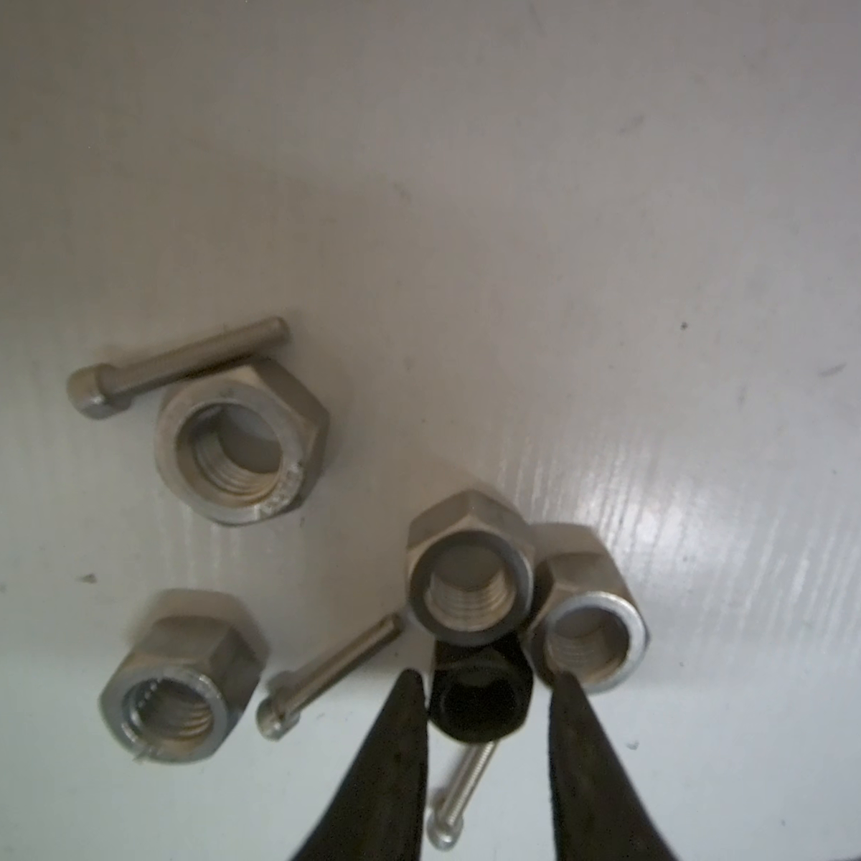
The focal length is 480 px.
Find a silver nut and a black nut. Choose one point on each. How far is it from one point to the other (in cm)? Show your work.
Silver nut: at (211, 428), depth ≈ 8.4 cm
Black nut: at (483, 676), depth ≈ 9.7 cm
Gap in the image plane ≈ 6.7 cm
Depth gap = 9.7 − 8.4 = 1.3 cm
Straight-line distance = √(gap in the image plane² + depth gap²) = √(6.7² + 1.3²) = 6.8 cm
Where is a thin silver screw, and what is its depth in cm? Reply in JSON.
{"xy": [100, 387], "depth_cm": 8.0}
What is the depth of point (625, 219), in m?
0.081
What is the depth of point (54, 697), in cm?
10.2
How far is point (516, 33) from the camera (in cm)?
7.3
